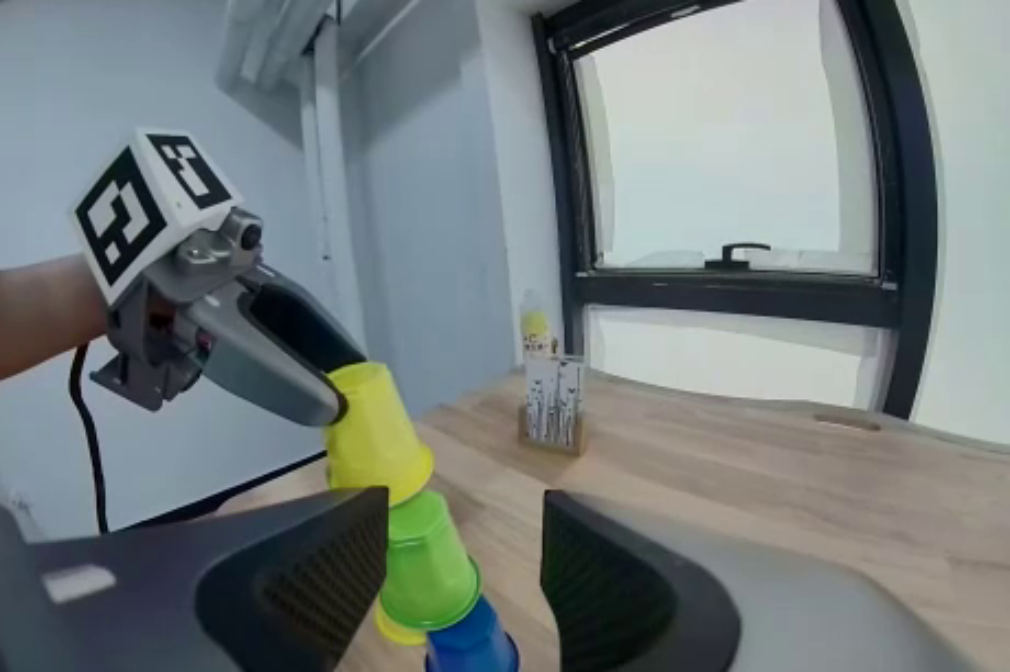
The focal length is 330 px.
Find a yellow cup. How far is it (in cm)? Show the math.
Position in the image: (376, 449)
Edge pixels: (326, 434), (416, 434)
Span in the image = 416 - 326 = 90 px
Actual span ≈ 5.5 cm
Distance = focal length × actual span / span in the image = 330 × 5.5 / 90 = 20.2 cm
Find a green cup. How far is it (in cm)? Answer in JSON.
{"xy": [435, 580], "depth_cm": 17.1}
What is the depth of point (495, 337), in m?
0.935
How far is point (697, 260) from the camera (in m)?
0.794
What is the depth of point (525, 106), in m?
0.842
